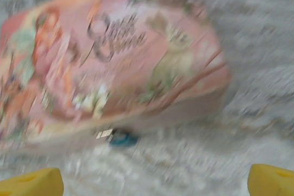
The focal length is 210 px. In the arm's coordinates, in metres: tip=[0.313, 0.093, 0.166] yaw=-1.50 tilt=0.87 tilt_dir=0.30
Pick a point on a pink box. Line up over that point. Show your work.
Pink box: pixel (104, 63)
Where the gripper would land: (191, 180)
Gap right in the picture: about -0.068 m
Gap up in the picture: about 0.107 m
Picture right, in the arm's axes = (cos(yaw), sin(yaw)) = (cos(-1.50), sin(-1.50)) = (0.071, -0.997)
Picture up, in the arm's axes = (-sin(yaw), cos(yaw)) = (0.997, 0.071)
Move = gap right * picture right + gap up * picture up = -0.068 * (0.071, -0.997) + 0.107 * (0.997, 0.071) = (0.102, 0.075) m
Goal = tip + move = (0.313, 0.093) + (0.102, 0.075) = (0.415, 0.168) m
Distance to move = sqrt(0.102^2 + 0.075^2) = 0.127 m
Lined up to begin with (within 0.02 m)? 0.127 >= 0.02, so no
